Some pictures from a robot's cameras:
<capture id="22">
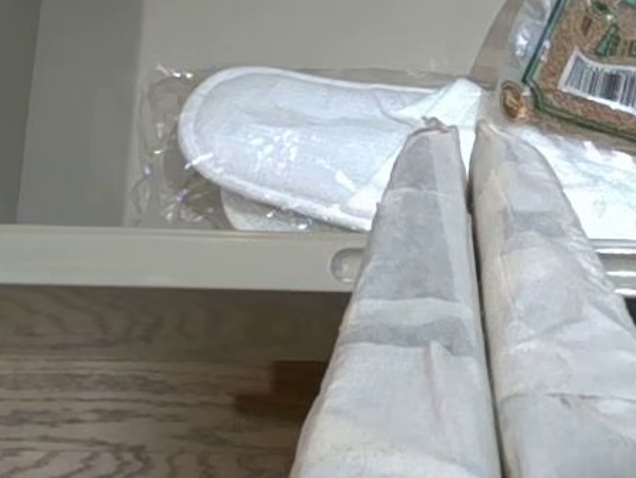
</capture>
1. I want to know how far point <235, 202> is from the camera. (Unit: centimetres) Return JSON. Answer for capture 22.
{"result_cm": 54.3}
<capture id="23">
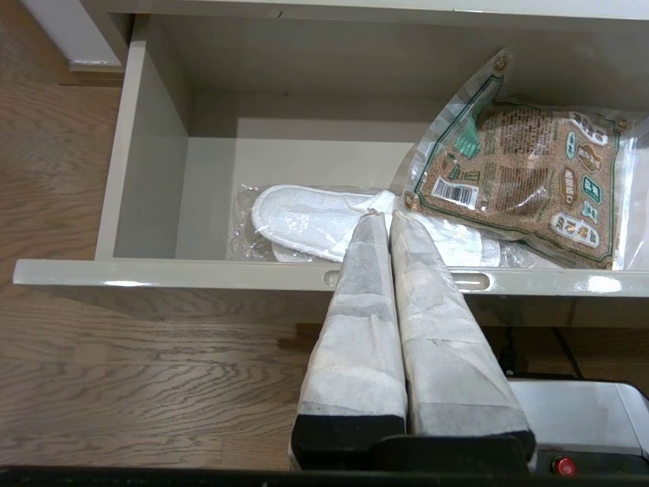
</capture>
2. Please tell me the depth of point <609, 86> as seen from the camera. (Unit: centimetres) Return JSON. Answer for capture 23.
{"result_cm": 53.6}
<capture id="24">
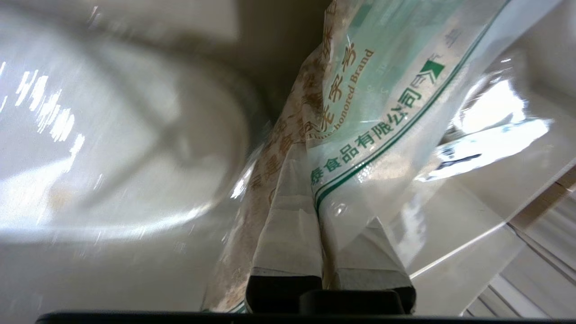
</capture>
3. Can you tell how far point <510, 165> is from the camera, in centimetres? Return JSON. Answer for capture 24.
{"result_cm": 61.8}
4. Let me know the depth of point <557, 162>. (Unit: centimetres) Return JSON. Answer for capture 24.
{"result_cm": 56.3}
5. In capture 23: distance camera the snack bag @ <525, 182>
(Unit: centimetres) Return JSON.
{"result_cm": 51.5}
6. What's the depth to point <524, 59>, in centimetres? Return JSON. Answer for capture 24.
{"result_cm": 42.4}
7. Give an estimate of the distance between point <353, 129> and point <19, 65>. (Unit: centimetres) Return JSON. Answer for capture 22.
{"result_cm": 22.1}
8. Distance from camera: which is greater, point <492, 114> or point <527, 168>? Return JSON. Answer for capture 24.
{"result": "point <527, 168>"}
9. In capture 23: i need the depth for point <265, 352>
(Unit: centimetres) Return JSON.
{"result_cm": 97.2}
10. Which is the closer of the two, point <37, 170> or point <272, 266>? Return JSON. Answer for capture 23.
{"result": "point <272, 266>"}
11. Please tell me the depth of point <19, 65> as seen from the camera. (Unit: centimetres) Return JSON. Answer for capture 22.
{"result_cm": 59.2}
